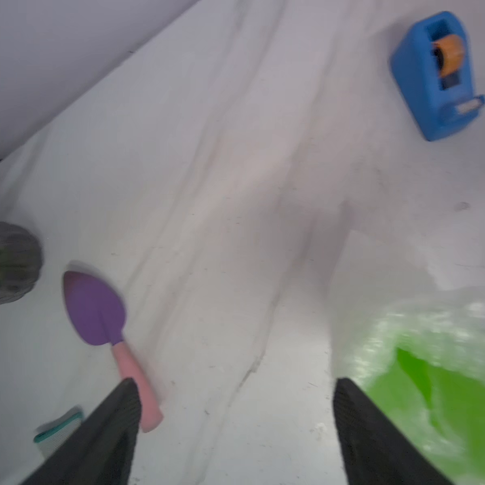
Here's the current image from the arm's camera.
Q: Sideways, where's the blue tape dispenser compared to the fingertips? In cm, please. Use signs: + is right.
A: 20.7
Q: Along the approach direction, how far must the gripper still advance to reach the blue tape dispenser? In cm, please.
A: 28.1
